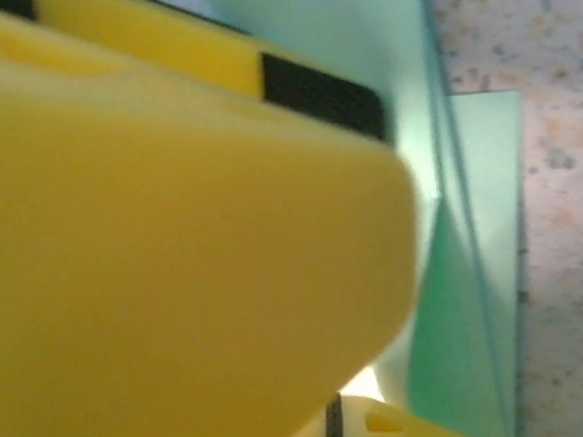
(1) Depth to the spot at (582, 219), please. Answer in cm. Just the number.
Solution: 7.5
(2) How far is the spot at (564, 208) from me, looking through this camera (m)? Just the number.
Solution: 0.077
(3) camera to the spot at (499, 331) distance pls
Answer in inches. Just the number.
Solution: 3.4
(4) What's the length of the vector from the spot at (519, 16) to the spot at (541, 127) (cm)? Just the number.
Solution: 1.6
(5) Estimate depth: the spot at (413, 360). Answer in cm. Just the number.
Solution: 10.0
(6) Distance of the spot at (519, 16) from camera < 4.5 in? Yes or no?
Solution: Yes
